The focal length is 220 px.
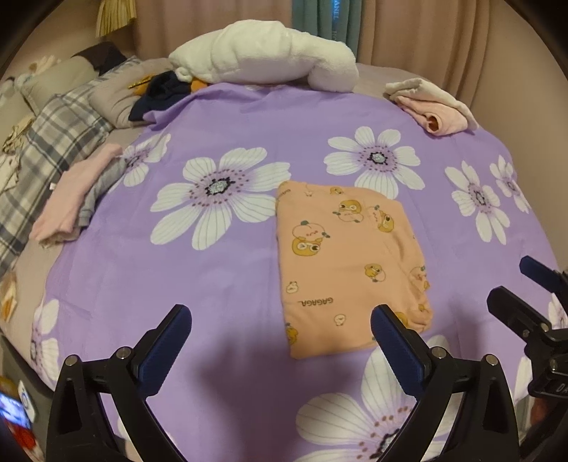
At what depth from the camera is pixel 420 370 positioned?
0.056 meters

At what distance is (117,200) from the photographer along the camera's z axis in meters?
0.349

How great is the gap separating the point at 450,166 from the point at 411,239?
0.345 m

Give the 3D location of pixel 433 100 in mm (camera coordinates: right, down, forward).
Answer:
(438, -415, 420)

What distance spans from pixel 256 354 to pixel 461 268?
33.1 cm

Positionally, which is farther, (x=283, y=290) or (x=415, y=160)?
(x=415, y=160)

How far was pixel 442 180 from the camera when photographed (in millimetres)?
391

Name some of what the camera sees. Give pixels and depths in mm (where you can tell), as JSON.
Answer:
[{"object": "rolled white blanket", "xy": [262, 57], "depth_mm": 383}, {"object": "plaid pillow", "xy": [46, 149]}, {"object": "folded orange garment", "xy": [340, 263], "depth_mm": 248}, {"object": "purple flowered sheet", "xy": [248, 284], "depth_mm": 259}]

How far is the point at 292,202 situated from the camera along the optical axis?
0.970 feet

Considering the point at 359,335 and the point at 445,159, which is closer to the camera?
the point at 359,335

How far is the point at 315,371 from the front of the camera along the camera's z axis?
0.198 meters

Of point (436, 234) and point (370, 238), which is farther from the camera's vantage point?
point (436, 234)

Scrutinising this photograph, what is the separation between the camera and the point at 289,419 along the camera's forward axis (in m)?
0.167

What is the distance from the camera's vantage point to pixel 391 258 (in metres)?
0.253

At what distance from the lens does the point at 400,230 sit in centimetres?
27.6

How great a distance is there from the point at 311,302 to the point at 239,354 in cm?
9.7

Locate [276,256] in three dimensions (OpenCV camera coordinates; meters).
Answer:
(-0.009, 0.017, 0.282)

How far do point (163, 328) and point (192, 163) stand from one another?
1.353ft
